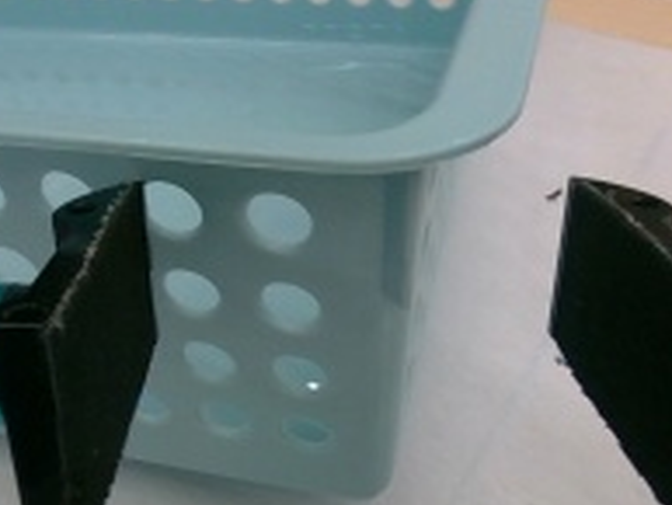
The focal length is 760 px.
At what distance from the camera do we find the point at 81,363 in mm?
76

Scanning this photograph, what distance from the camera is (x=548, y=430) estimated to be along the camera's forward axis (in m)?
0.172

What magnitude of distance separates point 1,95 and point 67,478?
0.246 meters

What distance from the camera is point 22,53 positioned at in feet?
0.998

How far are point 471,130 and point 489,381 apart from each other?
0.342 feet

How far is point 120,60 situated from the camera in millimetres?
297

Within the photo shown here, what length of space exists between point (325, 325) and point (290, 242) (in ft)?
0.046

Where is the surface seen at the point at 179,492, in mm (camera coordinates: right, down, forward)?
(-35, 53, 164)

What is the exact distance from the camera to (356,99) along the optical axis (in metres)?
0.266

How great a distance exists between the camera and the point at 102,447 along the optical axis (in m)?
0.081

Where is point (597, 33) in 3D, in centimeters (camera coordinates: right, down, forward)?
(9.8, -8.3, 29.4)

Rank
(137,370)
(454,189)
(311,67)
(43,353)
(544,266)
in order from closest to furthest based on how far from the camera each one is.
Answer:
(43,353) < (137,370) < (544,266) < (454,189) < (311,67)

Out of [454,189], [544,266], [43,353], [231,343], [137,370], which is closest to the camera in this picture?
[43,353]

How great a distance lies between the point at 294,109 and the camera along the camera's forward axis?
0.263 meters

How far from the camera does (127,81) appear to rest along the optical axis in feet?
0.934

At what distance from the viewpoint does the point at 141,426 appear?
0.463 ft

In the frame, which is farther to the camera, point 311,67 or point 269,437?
point 311,67

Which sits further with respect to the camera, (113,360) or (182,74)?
(182,74)

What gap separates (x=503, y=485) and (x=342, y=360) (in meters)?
0.072

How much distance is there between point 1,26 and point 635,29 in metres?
0.261

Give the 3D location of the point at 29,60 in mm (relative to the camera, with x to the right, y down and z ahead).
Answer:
(-124, -77, 301)

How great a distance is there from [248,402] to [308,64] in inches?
7.32

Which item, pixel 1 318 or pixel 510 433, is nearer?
pixel 1 318
